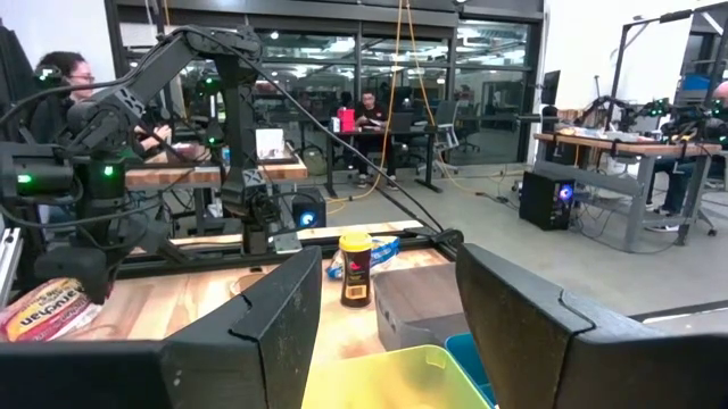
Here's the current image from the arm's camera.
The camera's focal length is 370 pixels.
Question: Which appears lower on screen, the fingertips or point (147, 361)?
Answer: In the photo, point (147, 361) appears lower than the fingertips.

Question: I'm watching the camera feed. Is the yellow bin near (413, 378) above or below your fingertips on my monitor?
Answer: The yellow bin near (413, 378) appears below the fingertips in the image.

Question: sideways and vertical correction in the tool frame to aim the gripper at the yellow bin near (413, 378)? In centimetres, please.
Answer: You'd move 4.1 centimetres to the right and 24.5 centimetres down.

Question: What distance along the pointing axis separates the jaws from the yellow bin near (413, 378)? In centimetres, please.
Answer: 19.4 centimetres or so.

